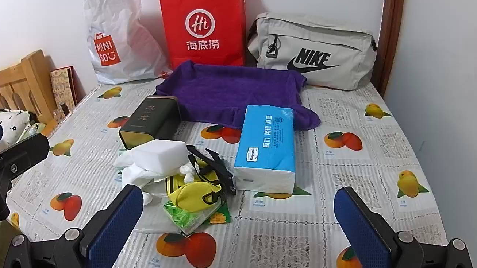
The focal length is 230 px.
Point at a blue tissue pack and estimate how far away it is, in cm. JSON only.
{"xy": [265, 155], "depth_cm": 32.1}
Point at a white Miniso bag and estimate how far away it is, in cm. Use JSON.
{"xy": [123, 49], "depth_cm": 54.7}
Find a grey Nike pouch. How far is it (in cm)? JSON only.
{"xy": [334, 56], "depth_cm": 54.4}
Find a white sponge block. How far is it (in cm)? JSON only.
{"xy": [162, 156], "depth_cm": 27.6}
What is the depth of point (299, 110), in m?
0.443
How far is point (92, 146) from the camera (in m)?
0.424
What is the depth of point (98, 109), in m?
0.540
